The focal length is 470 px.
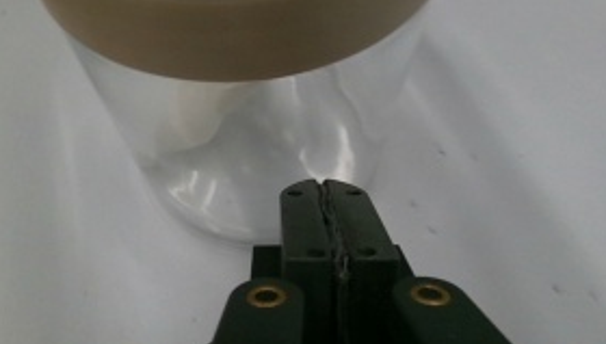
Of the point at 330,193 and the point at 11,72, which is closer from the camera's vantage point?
the point at 330,193

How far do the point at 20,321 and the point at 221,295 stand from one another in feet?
0.192

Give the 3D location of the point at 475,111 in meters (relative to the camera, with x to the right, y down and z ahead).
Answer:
(0.061, -0.021, 0.171)

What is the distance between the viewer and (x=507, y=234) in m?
0.147

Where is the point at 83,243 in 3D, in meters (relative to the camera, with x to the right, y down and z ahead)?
(-0.069, 0.022, 0.143)

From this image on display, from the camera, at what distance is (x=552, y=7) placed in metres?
0.198

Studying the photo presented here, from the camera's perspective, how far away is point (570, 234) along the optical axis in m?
0.148

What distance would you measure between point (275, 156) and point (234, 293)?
86 millimetres

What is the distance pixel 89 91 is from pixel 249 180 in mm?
75

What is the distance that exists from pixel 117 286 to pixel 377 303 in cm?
9.2

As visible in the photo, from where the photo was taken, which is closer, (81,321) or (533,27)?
(81,321)

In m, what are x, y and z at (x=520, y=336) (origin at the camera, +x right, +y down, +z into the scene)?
(0.060, 0.046, 0.132)

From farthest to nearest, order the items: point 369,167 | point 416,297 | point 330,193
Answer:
point 369,167
point 330,193
point 416,297

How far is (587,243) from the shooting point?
147mm

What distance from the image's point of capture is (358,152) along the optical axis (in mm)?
155

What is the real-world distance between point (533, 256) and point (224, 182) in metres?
0.097

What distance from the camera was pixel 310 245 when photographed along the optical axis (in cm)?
8.1

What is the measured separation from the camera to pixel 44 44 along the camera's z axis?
18.4cm

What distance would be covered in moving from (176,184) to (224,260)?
0.030m

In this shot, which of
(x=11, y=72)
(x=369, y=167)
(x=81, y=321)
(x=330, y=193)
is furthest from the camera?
(x=11, y=72)

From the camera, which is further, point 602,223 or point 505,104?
point 505,104

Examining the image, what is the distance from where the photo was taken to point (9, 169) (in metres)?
0.155

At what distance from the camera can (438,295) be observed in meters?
0.071
